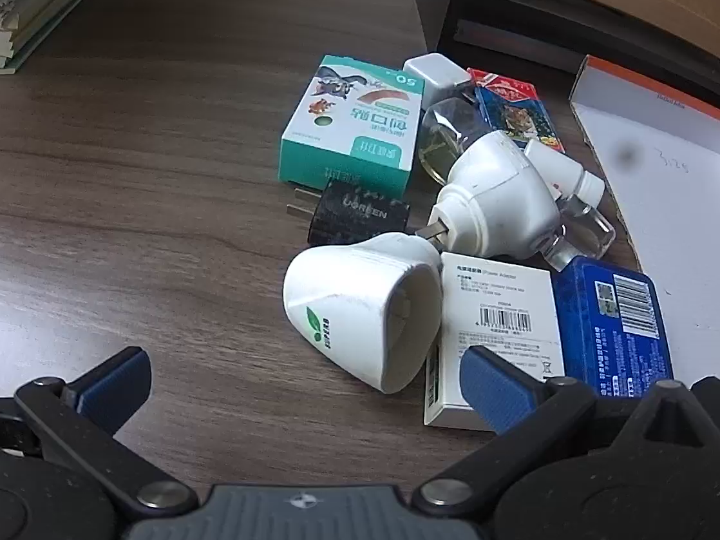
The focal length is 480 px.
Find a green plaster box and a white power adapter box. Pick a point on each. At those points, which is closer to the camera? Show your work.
Green plaster box: pixel (353, 122), depth ≈ 26.2 cm
White power adapter box: pixel (496, 305), depth ≈ 20.0 cm
Comparison: 20.0 < 26.2
Closer: white power adapter box
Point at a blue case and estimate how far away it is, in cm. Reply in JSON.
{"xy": [607, 308], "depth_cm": 19.6}
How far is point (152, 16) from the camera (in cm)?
39.2
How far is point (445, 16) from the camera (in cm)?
33.8
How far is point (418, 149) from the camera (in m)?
0.279
